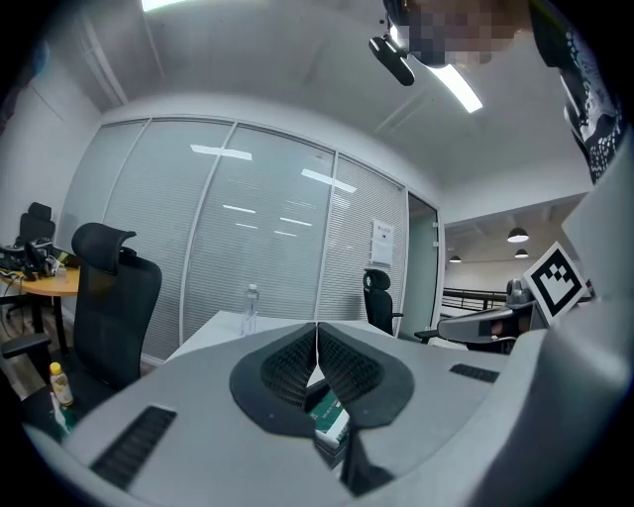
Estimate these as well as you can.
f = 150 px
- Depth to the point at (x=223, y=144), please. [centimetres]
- 108.1 cm.
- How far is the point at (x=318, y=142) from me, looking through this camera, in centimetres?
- 137.8 cm.
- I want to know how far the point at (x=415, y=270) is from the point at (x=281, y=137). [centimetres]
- 261.8 cm.
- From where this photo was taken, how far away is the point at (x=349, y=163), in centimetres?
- 151.7 cm.
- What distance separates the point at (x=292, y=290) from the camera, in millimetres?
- 1205 mm.
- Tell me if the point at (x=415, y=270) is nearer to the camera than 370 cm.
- Yes.
